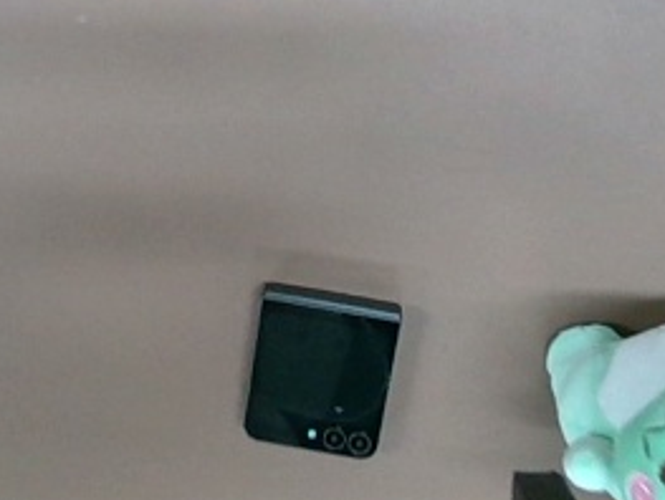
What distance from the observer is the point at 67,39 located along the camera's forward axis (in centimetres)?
47.2

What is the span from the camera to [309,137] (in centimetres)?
48.1

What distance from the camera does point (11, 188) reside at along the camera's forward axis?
0.499 meters

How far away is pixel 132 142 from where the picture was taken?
1.598ft

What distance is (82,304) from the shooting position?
517mm

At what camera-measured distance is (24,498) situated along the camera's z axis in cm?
55.6

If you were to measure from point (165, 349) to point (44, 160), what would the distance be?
11.8 centimetres

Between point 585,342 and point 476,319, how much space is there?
0.054 metres

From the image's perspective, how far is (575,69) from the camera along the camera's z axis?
1.519ft

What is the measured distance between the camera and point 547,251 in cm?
49.3

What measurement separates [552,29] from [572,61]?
1.9cm

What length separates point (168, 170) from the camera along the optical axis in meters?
0.491

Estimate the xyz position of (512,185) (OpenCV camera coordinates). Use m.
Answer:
(0.087, -0.032, 0.483)

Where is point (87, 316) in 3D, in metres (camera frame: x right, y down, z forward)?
(-0.130, 0.035, 0.519)

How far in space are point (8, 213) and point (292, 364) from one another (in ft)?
0.545

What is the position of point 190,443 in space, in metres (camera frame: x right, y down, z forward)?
(-0.077, 0.103, 0.539)
